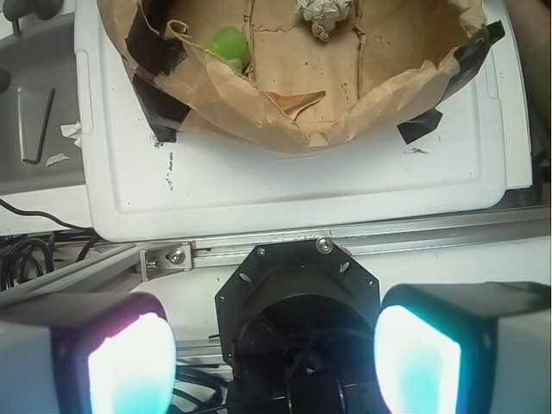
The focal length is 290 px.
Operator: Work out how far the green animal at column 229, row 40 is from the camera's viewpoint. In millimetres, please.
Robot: 237 mm
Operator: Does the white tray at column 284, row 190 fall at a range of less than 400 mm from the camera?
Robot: yes
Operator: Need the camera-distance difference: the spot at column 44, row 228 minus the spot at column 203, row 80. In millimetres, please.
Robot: 163 mm
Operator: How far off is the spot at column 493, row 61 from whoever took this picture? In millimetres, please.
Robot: 276 mm
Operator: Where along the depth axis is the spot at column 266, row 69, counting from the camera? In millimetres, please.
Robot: 266 mm
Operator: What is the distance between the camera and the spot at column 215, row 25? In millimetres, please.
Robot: 265 mm
